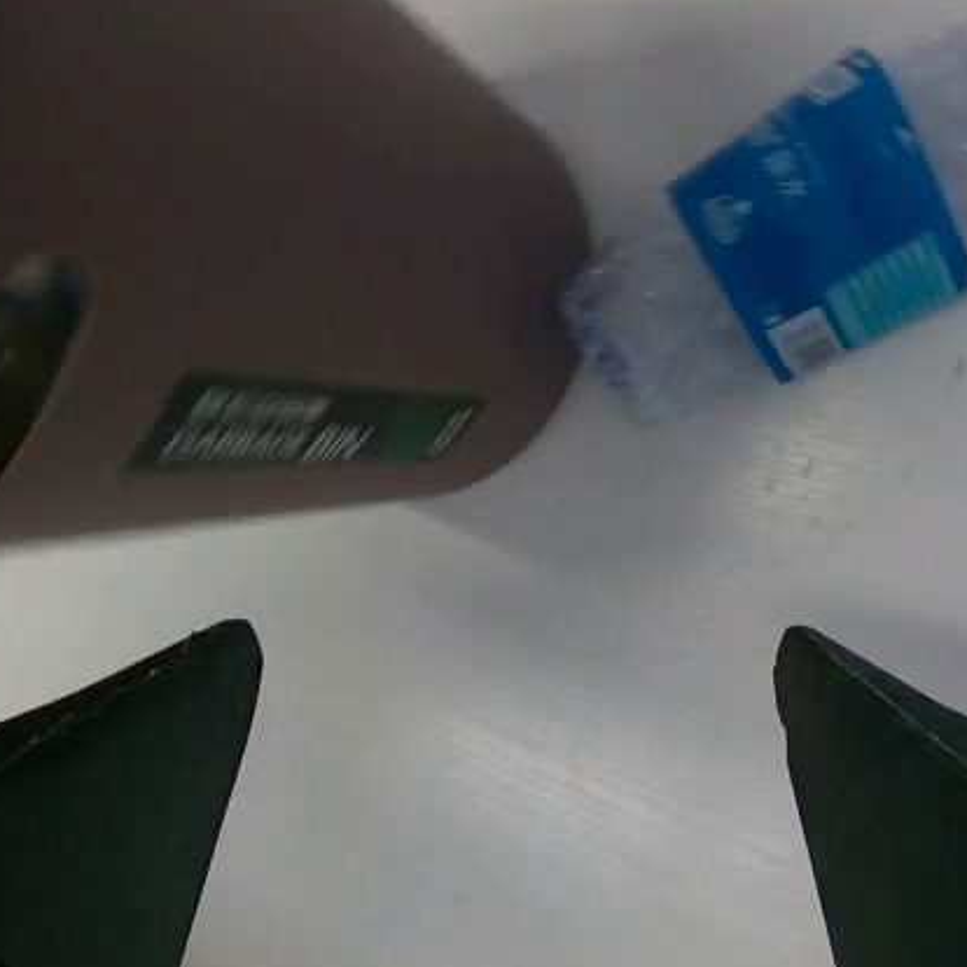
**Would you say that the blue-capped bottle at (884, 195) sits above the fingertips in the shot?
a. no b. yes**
b. yes

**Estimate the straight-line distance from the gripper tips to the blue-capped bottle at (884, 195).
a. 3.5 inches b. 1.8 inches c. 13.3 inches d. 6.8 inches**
d. 6.8 inches

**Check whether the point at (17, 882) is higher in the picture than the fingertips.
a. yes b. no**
b. no

